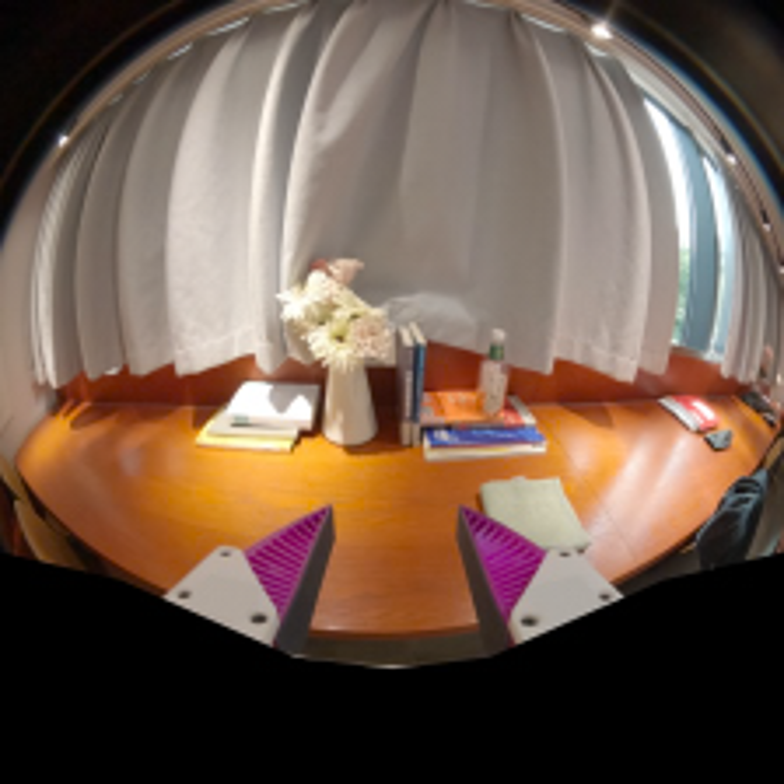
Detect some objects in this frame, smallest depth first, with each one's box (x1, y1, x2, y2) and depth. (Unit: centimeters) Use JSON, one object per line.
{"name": "green cloth", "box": [480, 476, 592, 550], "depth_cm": 49.4}
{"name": "flower bouquet", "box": [276, 259, 392, 444], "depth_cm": 54.6}
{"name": "book", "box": [396, 326, 413, 444], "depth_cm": 62.9}
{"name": "book", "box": [424, 430, 546, 462], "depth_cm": 64.8}
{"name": "clear plastic bottle", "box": [480, 329, 511, 416], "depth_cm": 65.9}
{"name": "book", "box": [196, 427, 298, 452], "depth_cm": 66.7}
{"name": "white vase", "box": [322, 364, 378, 444], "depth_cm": 66.8}
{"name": "book", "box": [427, 427, 546, 448], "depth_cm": 67.9}
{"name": "book", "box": [203, 406, 298, 438], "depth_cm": 70.2}
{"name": "book", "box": [228, 382, 318, 430], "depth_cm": 71.7}
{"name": "book", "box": [420, 388, 536, 427], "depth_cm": 74.3}

